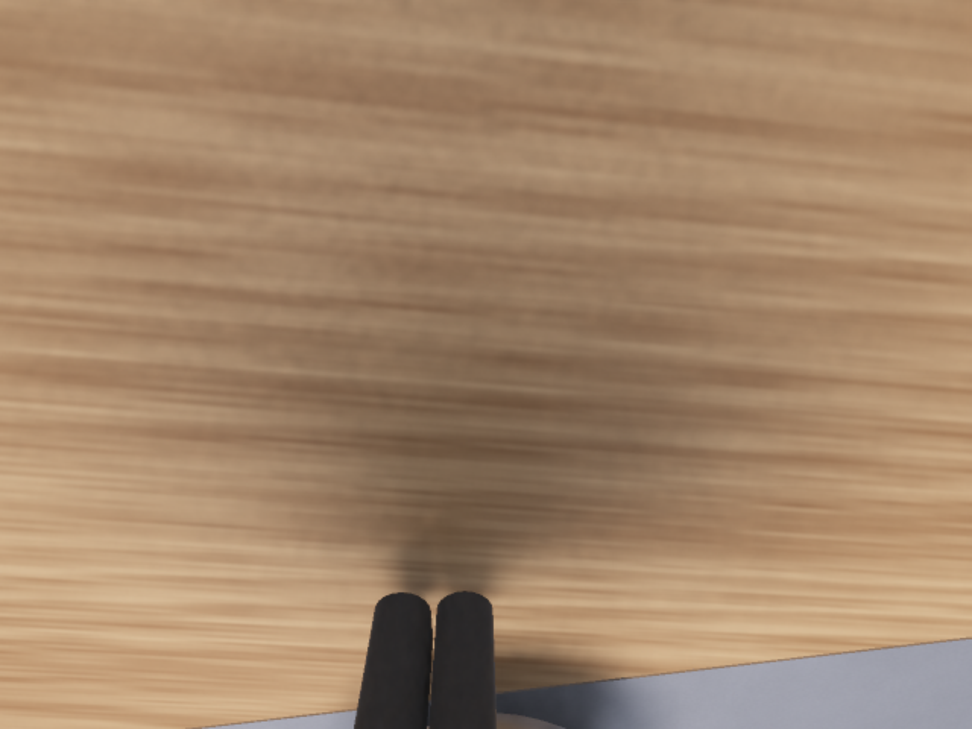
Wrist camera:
Robot, is the surface at (55, 111) under 25 cm from your finger tips? Yes or no? Answer: Yes.
L/R offset to the surface at (87, 17) from the tips? Answer: Left by 4.1 cm.
How much further along its pointing direction must the tool tip go to reach the level of the surface at (886, 354)? Answer: About 0.7 cm.
According to the camera on the gripper, do we move up or down to point at the surface at (886, 354)? Answer: Up.
How far should the hand move laterally to line up with the surface at (886, 354)? Answer: Right by 8.0 cm.
